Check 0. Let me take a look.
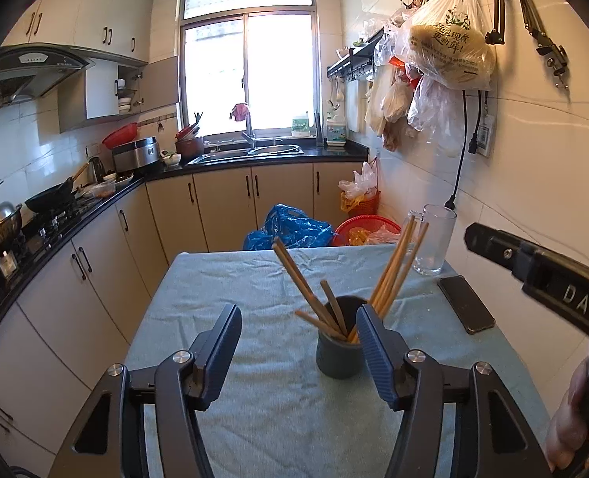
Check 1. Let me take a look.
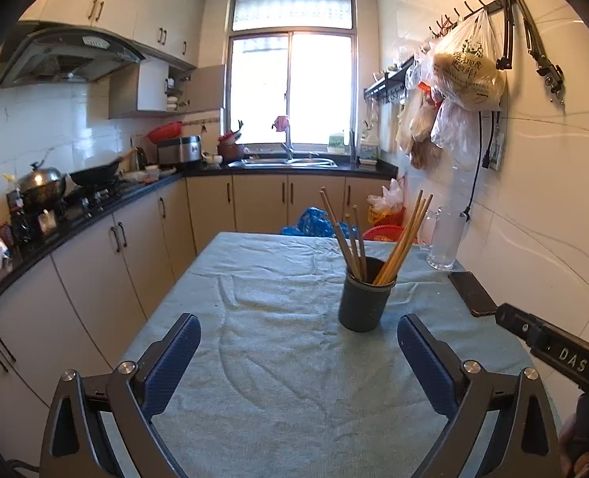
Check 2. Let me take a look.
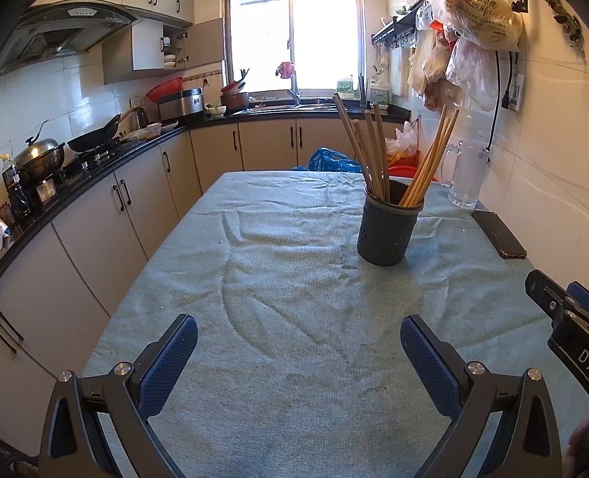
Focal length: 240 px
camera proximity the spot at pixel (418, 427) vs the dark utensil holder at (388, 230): spot at pixel (418, 427)
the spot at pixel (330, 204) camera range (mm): 476
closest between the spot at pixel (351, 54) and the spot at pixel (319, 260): spot at pixel (319, 260)
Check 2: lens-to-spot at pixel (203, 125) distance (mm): 1391
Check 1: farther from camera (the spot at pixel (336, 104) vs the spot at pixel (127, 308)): spot at pixel (336, 104)
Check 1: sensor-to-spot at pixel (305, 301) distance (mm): 436
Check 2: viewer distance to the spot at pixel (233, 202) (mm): 496
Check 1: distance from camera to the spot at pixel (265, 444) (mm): 192
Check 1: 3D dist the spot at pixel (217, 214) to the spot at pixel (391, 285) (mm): 1503
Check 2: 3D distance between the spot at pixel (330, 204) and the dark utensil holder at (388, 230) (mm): 198
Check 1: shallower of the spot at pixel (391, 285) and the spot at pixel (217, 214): spot at pixel (391, 285)
